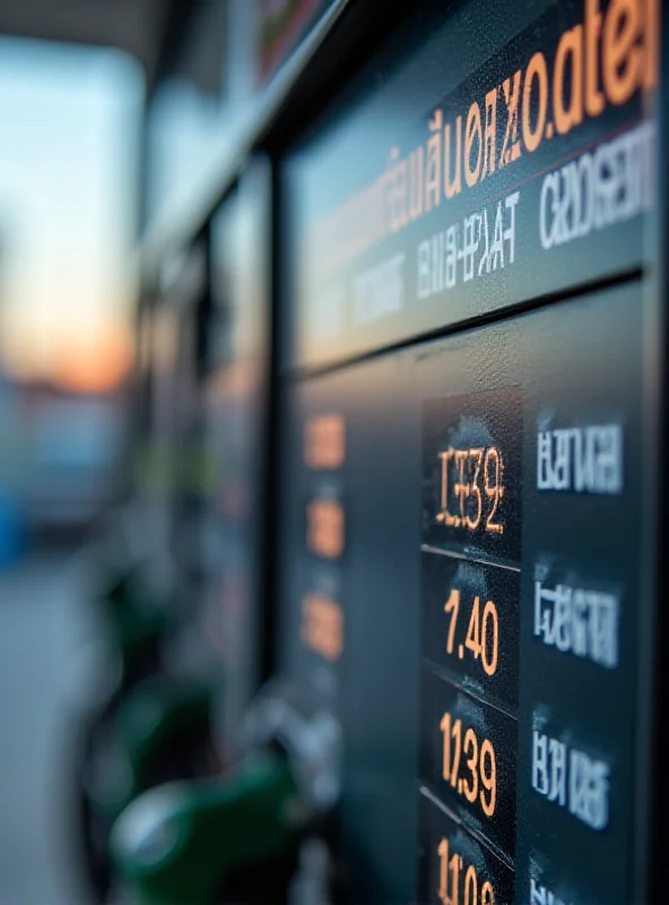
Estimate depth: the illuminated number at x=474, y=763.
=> 99.2cm
